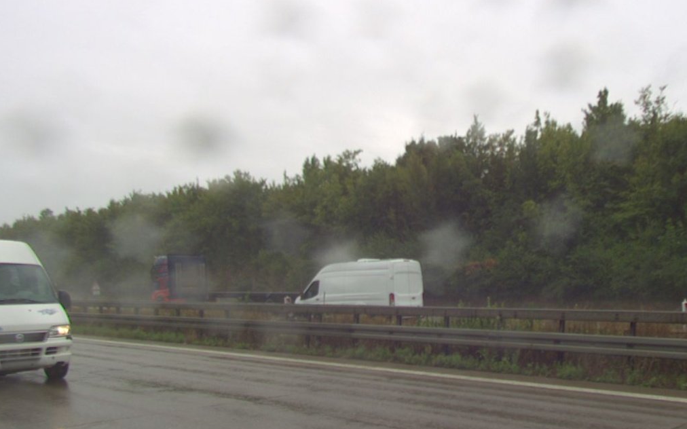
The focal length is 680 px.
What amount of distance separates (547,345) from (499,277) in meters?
29.9

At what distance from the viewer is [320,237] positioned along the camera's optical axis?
5909cm

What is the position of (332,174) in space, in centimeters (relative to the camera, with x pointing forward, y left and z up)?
(5699, 75, 314)

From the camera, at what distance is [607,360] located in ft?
38.1

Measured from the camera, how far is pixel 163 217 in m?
77.8

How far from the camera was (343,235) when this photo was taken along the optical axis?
179ft

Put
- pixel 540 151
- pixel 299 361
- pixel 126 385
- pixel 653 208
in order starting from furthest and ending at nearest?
pixel 540 151 → pixel 653 208 → pixel 299 361 → pixel 126 385

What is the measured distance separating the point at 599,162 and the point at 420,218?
13527mm

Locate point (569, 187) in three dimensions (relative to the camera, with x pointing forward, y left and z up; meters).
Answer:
(41.69, -14.16, 1.66)

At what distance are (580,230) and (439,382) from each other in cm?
2938

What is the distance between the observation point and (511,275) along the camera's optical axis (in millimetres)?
39509

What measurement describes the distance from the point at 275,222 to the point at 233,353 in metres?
45.4

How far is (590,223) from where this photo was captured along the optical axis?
4048 cm

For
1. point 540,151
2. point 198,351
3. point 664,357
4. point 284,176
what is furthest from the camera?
point 284,176

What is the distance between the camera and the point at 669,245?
33905 millimetres

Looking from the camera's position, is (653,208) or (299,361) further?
(653,208)

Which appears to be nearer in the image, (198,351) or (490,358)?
(490,358)

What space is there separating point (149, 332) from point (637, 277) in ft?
82.5

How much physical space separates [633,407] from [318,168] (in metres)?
61.0

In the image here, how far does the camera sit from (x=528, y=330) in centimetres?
1247

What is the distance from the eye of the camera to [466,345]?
12.6m

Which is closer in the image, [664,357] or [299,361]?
[664,357]

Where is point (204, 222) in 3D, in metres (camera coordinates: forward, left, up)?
(73.25, 14.44, -1.00)
